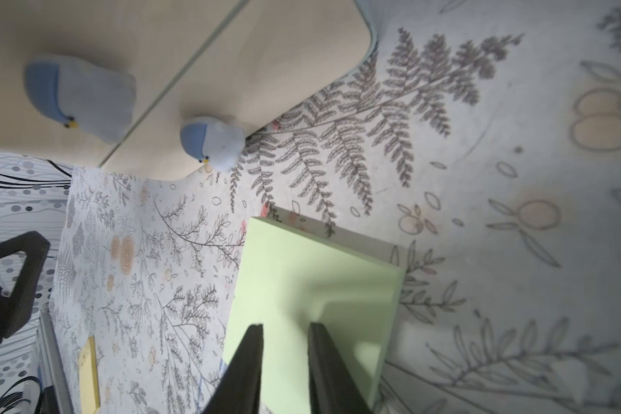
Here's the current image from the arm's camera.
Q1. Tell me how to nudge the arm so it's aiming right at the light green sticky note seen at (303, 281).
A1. Right by 0.008 m, then up by 0.009 m.

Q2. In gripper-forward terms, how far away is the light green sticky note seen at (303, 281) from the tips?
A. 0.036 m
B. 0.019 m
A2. B.

